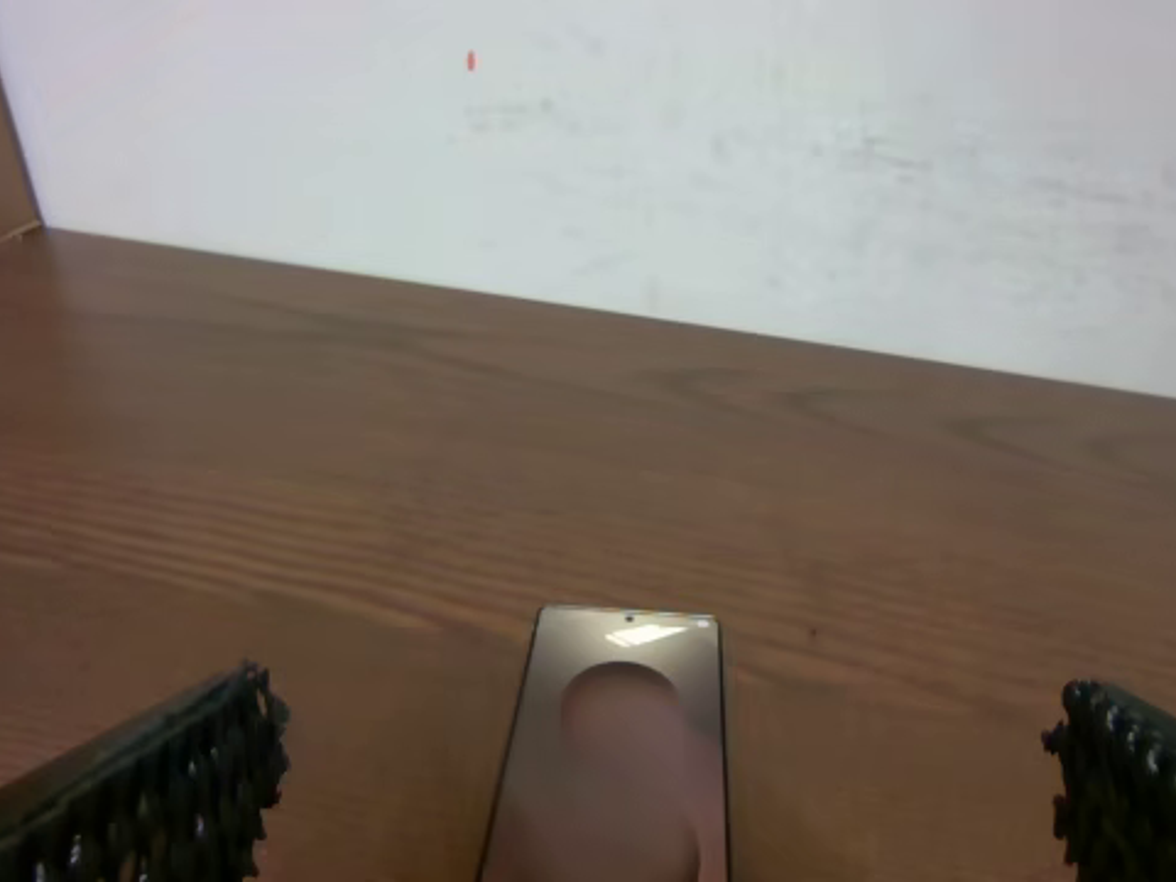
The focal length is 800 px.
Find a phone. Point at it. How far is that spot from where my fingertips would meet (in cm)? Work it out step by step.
Where the fingertips would meet: pixel (677, 723), depth ≈ 9.5 cm
Phone: pixel (611, 797), depth ≈ 26.1 cm
Forward = object depth - fingertip depth = 26.1 - 9.5 = 16.6 cm
Right of the fingertips ≈ -2.4 cm
Down from the fingertips ≈ 8.3 cm
Distance = √(forward² + right² + down²) = √(16.6² + (-2.4)² + 8.3²) = 18.7 cm
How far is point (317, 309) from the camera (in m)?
0.557
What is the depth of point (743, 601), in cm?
36.0
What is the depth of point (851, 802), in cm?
27.8
